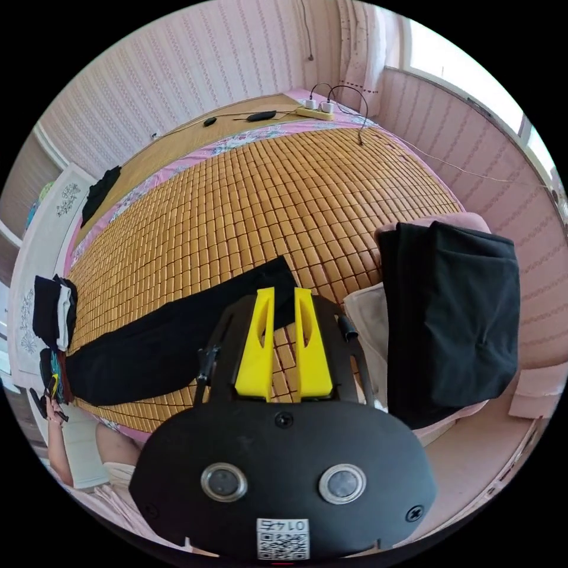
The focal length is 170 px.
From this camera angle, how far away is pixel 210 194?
0.436 metres

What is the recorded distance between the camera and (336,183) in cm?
38.7

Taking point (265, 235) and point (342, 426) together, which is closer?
point (342, 426)

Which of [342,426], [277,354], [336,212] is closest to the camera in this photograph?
[342,426]

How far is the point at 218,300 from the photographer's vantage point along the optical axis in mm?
316

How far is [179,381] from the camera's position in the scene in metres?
0.285

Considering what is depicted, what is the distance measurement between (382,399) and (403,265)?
0.220 m

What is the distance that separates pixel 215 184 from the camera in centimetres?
44.9

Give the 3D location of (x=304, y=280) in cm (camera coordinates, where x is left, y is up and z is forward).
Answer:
(-3.7, 2.0, 32.0)

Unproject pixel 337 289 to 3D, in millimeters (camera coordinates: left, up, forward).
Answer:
(-99, 3, 306)

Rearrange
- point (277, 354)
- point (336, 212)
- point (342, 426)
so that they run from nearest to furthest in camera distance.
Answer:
point (342, 426), point (277, 354), point (336, 212)

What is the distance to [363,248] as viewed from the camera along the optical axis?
1.053 feet

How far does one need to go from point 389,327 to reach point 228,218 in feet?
1.395

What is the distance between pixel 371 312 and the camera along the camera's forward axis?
257 mm

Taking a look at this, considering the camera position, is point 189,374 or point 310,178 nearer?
point 189,374

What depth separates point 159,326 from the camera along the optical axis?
1.040ft

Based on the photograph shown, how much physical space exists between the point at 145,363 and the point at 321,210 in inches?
22.80

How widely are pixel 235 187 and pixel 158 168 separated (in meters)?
0.670

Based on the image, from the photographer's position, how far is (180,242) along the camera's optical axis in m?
0.394

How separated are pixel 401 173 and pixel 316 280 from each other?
0.502 metres

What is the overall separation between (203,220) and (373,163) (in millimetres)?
565

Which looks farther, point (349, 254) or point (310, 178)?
point (310, 178)

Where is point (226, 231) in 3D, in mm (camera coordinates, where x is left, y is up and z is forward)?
(146, 148, 383)
